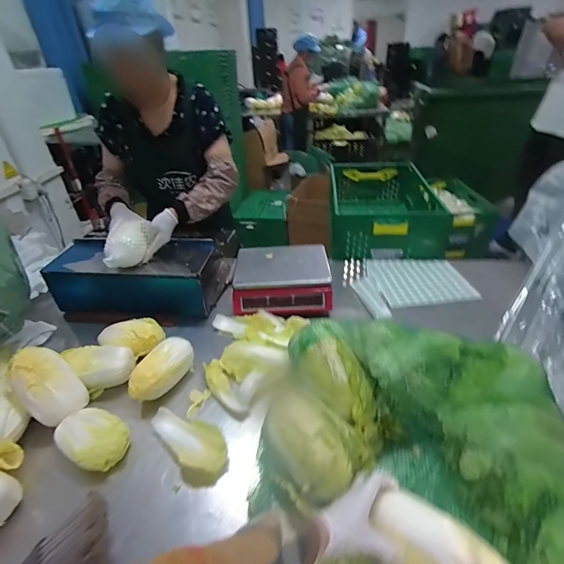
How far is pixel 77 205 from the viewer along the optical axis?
184.1 cm

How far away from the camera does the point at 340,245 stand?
124.5cm

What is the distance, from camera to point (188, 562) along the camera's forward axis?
328 millimetres

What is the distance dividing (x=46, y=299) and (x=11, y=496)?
68.8 cm

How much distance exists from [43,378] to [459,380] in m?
0.84

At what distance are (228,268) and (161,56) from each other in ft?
2.29

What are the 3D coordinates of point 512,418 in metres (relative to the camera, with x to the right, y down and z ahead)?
(0.391, 0.231, 0.566)

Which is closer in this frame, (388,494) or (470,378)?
(388,494)

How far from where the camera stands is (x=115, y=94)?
105.5 cm

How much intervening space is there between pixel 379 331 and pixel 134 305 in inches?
27.37

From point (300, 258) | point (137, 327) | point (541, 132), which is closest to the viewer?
point (137, 327)

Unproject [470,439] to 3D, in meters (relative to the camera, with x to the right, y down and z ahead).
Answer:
(0.333, 0.279, 0.590)

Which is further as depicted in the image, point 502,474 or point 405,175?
point 405,175

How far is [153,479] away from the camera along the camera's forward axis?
63.8cm

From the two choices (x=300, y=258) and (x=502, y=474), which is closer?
(x=502, y=474)

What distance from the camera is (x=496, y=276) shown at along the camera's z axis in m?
1.31

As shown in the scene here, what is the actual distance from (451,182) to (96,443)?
236.5 centimetres

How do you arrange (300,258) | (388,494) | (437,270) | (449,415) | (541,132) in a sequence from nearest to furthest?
(388,494) < (449,415) < (300,258) < (437,270) < (541,132)

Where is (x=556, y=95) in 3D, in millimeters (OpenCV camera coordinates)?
(1259, -855, 1531)

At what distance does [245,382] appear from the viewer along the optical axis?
0.79 metres

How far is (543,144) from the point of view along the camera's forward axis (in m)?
1.62

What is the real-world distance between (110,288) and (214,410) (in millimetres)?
484

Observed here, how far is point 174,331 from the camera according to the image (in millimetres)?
959
